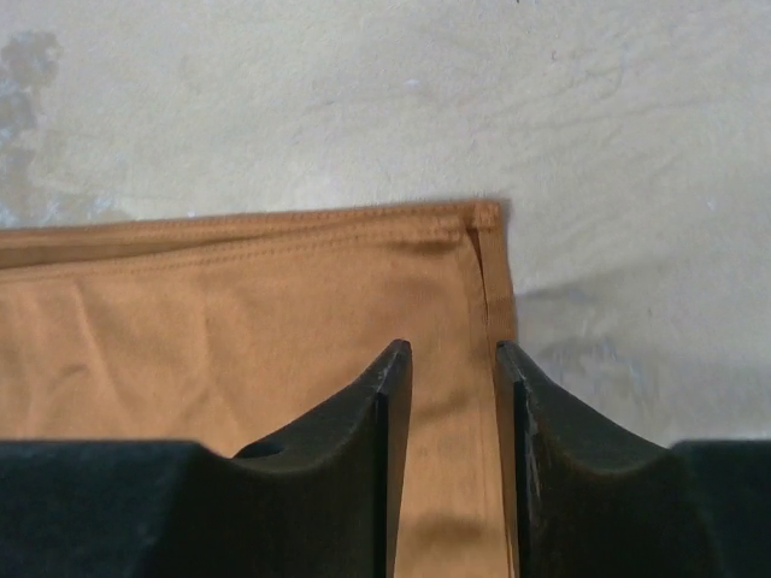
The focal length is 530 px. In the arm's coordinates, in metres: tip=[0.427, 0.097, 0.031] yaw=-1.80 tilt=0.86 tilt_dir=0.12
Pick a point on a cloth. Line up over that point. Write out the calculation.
Cloth: pixel (169, 328)
Where the gripper would land: (479, 337)
Error right in the picture ≈ -0.134 m
Error up in the picture ≈ -0.005 m
Picture right, in the arm's axes = (cos(yaw), sin(yaw)) = (cos(-1.80), sin(-1.80)) = (-0.227, -0.974)
Picture up, in the arm's axes = (-sin(yaw), cos(yaw)) = (0.974, -0.227)
Move = error right × picture right + error up × picture up = -0.134 × (-0.227, -0.974) + (-0.005) × (0.974, -0.227) = (0.026, 0.132) m
Target = tip + move = (0.427, 0.097) + (0.026, 0.132) = (0.453, 0.229) m
Distance to move = √(0.026² + 0.132²) = 0.135 m
Lined up already (within 0.02 m)? 0.135 ≥ 0.02, so no
